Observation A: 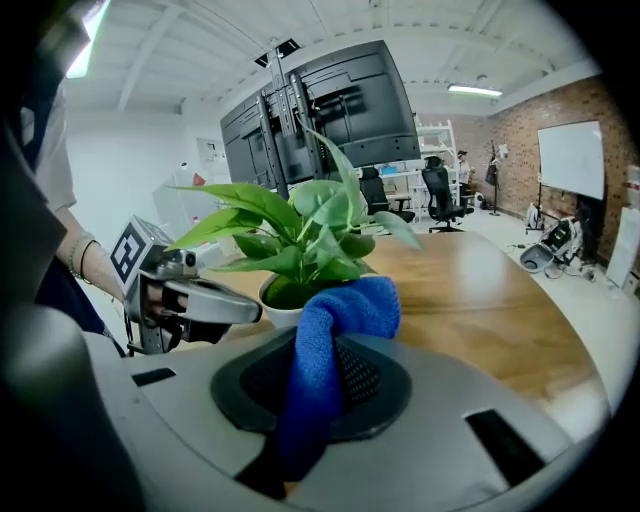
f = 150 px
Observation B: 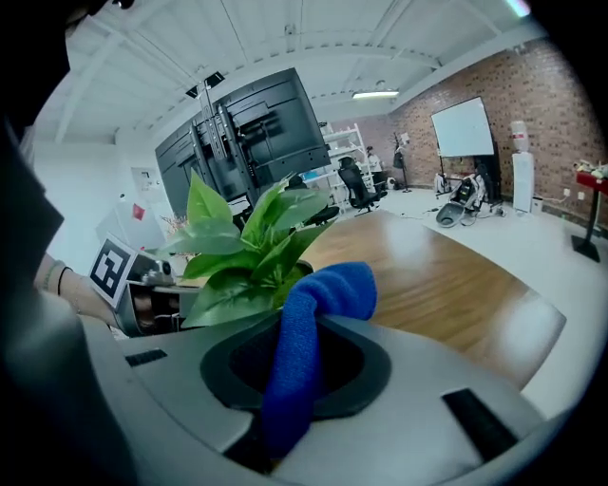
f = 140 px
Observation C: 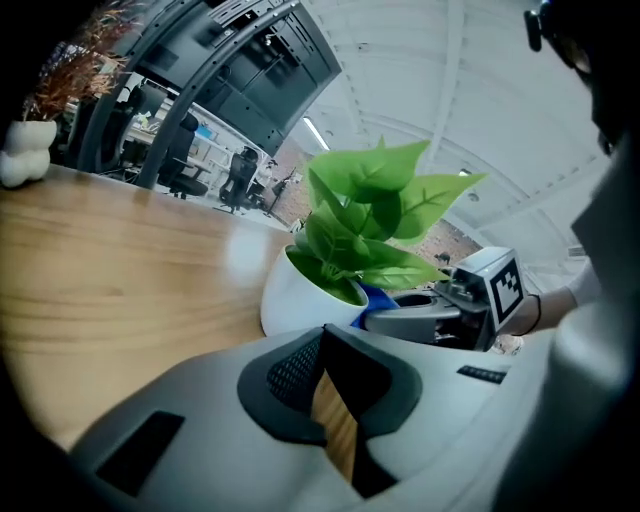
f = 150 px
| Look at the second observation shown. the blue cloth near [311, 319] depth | 8.7 cm |
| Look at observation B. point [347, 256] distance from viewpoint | 31.4 cm |
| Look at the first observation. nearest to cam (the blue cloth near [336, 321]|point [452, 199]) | The blue cloth near [336, 321] |
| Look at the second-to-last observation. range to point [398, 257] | 24.4 cm |
